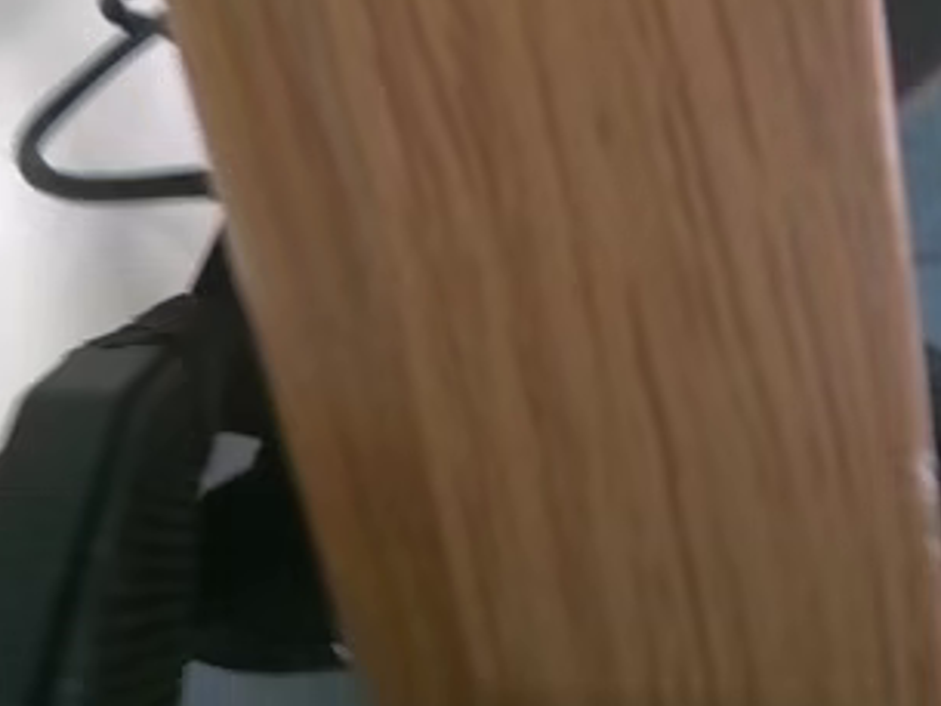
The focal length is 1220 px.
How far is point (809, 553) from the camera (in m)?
0.065
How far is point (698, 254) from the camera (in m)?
0.065
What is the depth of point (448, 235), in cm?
6.6
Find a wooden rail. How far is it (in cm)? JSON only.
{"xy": [569, 266], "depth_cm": 6.6}
